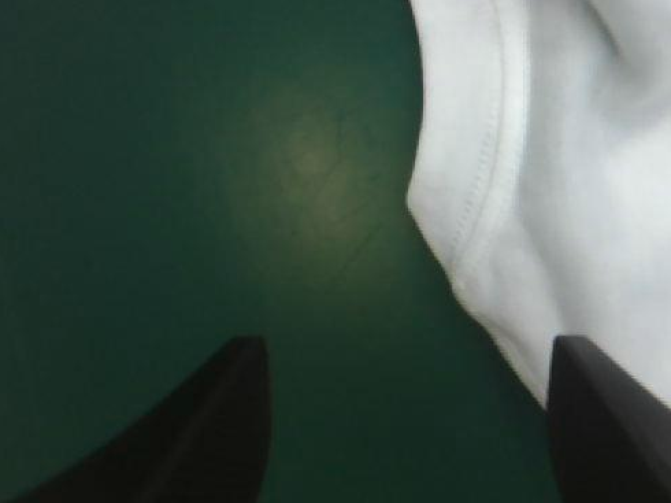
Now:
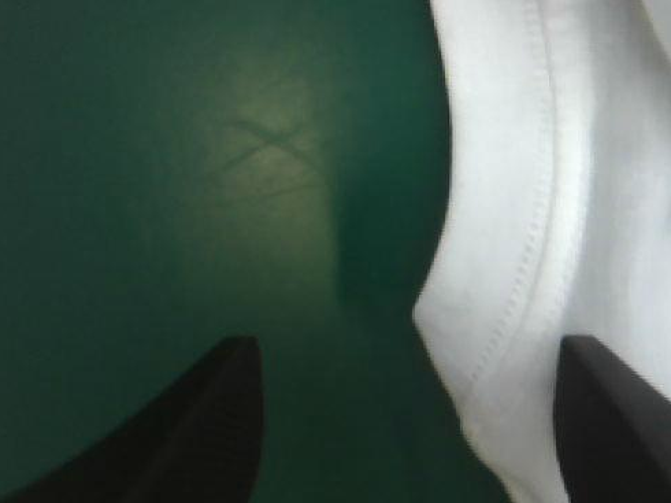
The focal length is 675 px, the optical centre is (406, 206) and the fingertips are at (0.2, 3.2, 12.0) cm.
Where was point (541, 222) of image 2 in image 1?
[495, 113]
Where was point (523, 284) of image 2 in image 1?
[486, 162]
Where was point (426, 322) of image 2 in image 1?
[416, 205]
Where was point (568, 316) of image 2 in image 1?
[521, 183]
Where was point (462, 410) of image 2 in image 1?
[449, 272]
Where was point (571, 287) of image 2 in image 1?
[522, 159]
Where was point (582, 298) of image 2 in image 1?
[530, 166]
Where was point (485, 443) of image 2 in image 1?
[469, 296]
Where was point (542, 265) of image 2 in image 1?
[499, 145]
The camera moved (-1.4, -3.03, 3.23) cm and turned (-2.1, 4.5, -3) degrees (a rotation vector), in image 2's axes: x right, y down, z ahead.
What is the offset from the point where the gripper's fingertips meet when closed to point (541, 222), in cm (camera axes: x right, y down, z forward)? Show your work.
In image 1: (495, 113)
Lens distortion: small
Corrected for the turn = (495, 113) rotated by (2.1, -4.5, 3) degrees = (447, 92)
Parallax in y = 92 - 222 = -130 px
Pixels from centre = 92 - 206 = -114 px
Depth = (focal length × move down - pixels from centre × move ahead) / parallax = (675 × (-3.03) - (-114) × 3.23) / (-130) = (-2045.25 - (-368.22)) / (-130) = -1677.03 / (-130) = 12.9 cm
Right of the camera = (x - centre x) × depth / focal length = (541 - 406) × 12.9 / 675 = 2.6 cm
Down from the camera = (y - centre y) × depth / focal length = (222 - 206) × 12.9 / 675 = 0.3 cm
From the fingertips = (right, down, depth) - fingertips = (2.6, 0.3, 12.9) - (0.2, 3.2, 12.0) = (2.4, -2.9, 0.9) cm
Is that point where the fingertips would close? no
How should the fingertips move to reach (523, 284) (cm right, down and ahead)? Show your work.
In image 1: (486, 162)
Lens distortion: small
Corrected for the turn = (486, 162) rotated by (2.1, -4.5, 3) degrees = (436, 140)
Parallax in y = 140 - 284 = -144 px
Pixels from centre = 140 - 206 = -66 px
Depth = (focal length × move down - pixels from centre × move ahead) / parallax = (675 × (-3.03) - (-66) × 3.23) / (-144) = (-2045.25 - (-213.18)) / (-144) = -1832.07 / (-144) = 12.7 cm
Right of the camera = (x - centre x) × depth / focal length = (523 - 406) × 12.7 / 675 = 2.2 cm
Down from the camera = (y - centre y) × depth / focal length = (284 - 206) × 12.7 / 675 = 1.5 cm
From the fingertips = (right, down, depth) - fingertips = (2.2, 1.5, 12.7) - (0.2, 3.2, 12.0) = (2.0, -1.7, 0.7) cm
Is that point where the fingertips would close? maybe
